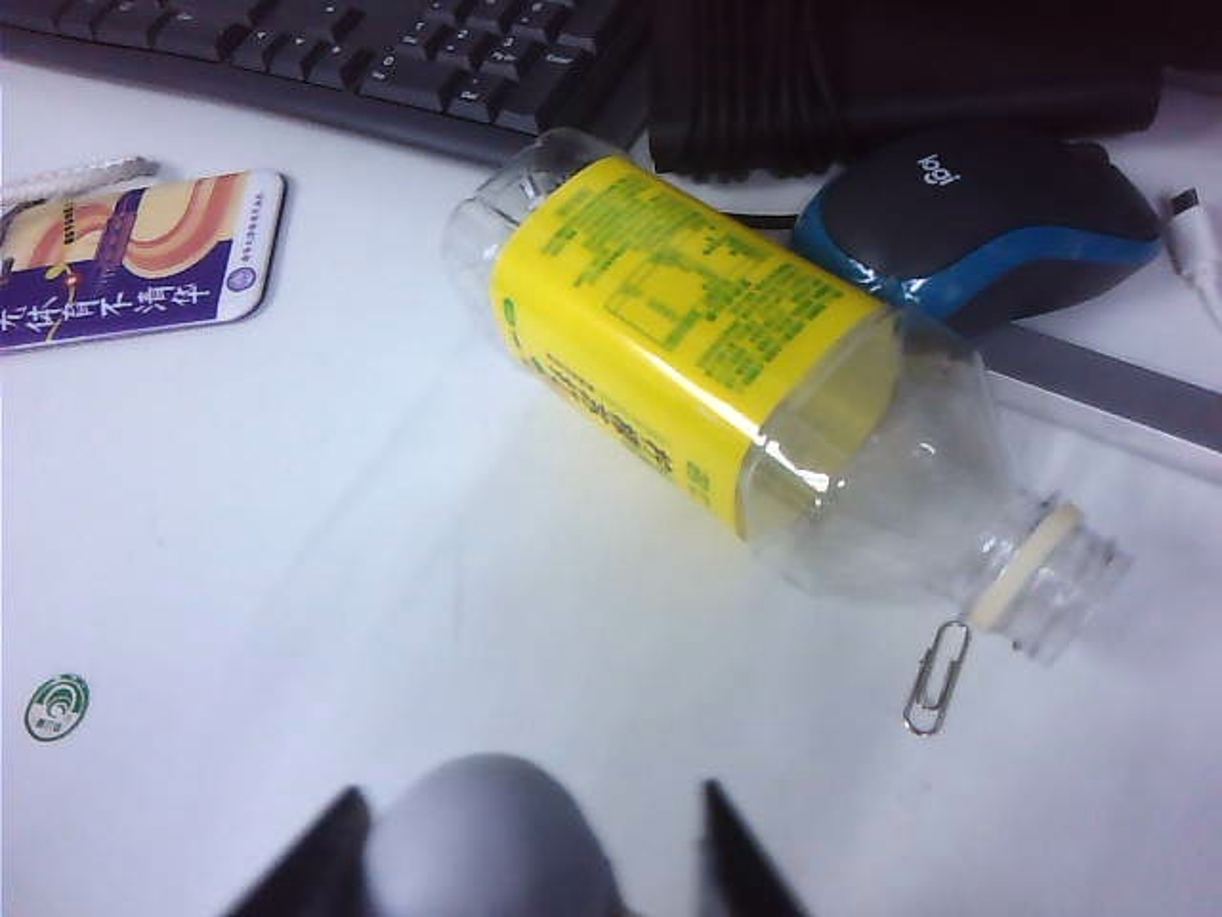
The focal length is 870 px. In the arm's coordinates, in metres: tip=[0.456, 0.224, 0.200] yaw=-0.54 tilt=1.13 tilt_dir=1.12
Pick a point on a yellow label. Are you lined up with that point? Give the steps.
Yellow label: at (669, 319)
Going straight down, the gripper lands at: (670, 907)
Offset right in the image ≈ 0.009 m
Offset up in the image ≈ 0.110 m
Image right, in the arm's axes = (cos(yaw), sin(yaw)) = (cos(-0.54), sin(-0.54)) = (0.858, -0.514)
Image up, in the arm's axes = (-sin(yaw), cos(yaw)) = (0.514, 0.858)
Move = offset right × image right + offset up × image up = 0.009 × (0.858, -0.514) + 0.110 × (0.514, 0.858) = (0.064, 0.090) m
Goal = tip + move = (0.456, 0.224) + (0.064, 0.090) = (0.520, 0.314) m
Distance to move = √(0.064² + 0.090²) = 0.110 m
Lined up (within 0.02 m)? 0.110 ≥ 0.02, so no
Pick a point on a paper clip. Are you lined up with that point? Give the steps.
Paper clip: at (919, 707)
Going straight down, the gripper lands at: (670, 907)
Offset right in the image ≈ 0.058 m
Offset up in the image ≈ 0.041 m
Image right, in the arm's axes = (cos(yaw), sin(yaw)) = (cos(-0.54), sin(-0.54)) = (0.858, -0.514)
Image up, in the arm's axes = (-sin(yaw), cos(yaw)) = (0.514, 0.858)
Move = offset right × image right + offset up × image up = 0.058 × (0.858, -0.514) + 0.041 × (0.514, 0.858) = (0.071, 0.005) m
Goal = tip + move = (0.456, 0.224) + (0.071, 0.005) = (0.527, 0.229) m
Distance to move = √(0.071² + 0.005²) = 0.071 m
Lined up (within 0.02 m)? 0.071 ≥ 0.02, so no
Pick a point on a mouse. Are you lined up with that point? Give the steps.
Mouse: at (974, 224)
Going straight down, the gripper lands at: (670, 907)
Offset right in the image ≈ 0.081 m
Offset up in the image ≈ 0.142 m
Image right, in the arm's axes = (cos(yaw), sin(yaw)) = (cos(-0.54), sin(-0.54)) = (0.858, -0.514)
Image up, in the arm's axes = (-sin(yaw), cos(yaw)) = (0.514, 0.858)
Move = offset right × image right + offset up × image up = 0.081 × (0.858, -0.514) + 0.142 × (0.514, 0.858) = (0.142, 0.080) m
Goal = tip + move = (0.456, 0.224) + (0.142, 0.080) = (0.598, 0.304) m
Distance to move = √(0.142² + 0.080²) = 0.163 m
Lined up (within 0.02 m)? 0.163 ≥ 0.02, so no
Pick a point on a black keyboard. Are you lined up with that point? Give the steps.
Black keyboard: at (464, 77)
Going straight down, the gripper lands at: (670, 907)
Offset right in the image ≈ -0.063 m
Offset up in the image ≈ 0.245 m
Image right, in the arm's axes = (cos(yaw), sin(yaw)) = (cos(-0.54), sin(-0.54)) = (0.858, -0.514)
Image up, in the arm's axes = (-sin(yaw), cos(yaw)) = (0.514, 0.858)
Move = offset right × image right + offset up × image up = -0.063 × (0.858, -0.514) + 0.245 × (0.514, 0.858) = (0.072, 0.243) m
Goal = tip + move = (0.456, 0.224) + (0.072, 0.243) = (0.528, 0.467) m
Distance to move = √(0.072² + 0.243²) = 0.253 m
Lined up (within 0.02 m)? 0.253 ≥ 0.02, so no
